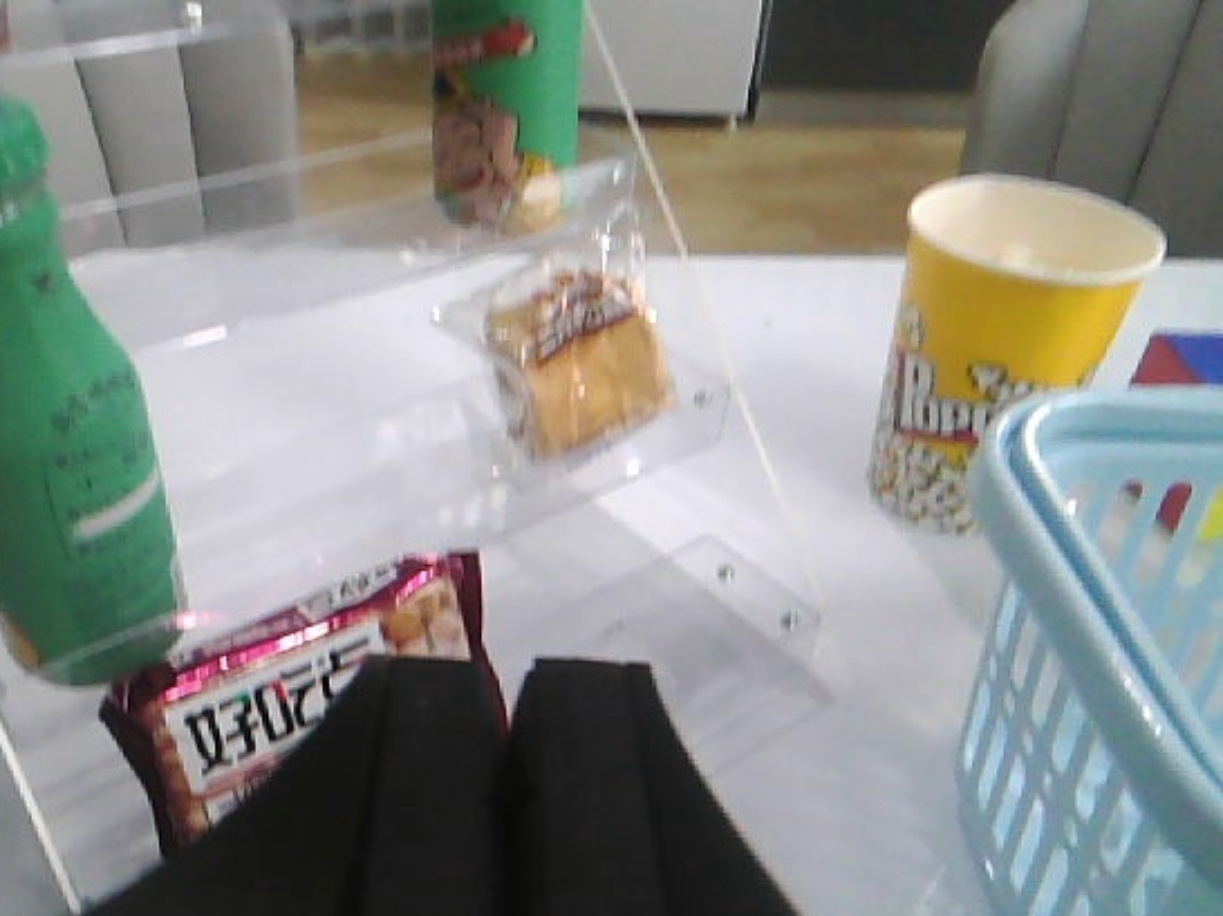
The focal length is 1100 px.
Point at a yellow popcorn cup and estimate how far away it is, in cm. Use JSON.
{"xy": [1031, 323], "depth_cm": 52.9}
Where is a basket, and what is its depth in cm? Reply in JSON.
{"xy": [1100, 637], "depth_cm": 31.0}
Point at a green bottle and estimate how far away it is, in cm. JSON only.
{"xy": [36, 413], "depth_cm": 33.2}
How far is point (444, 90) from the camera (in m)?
0.474
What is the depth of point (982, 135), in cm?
156.9
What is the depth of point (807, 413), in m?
0.736
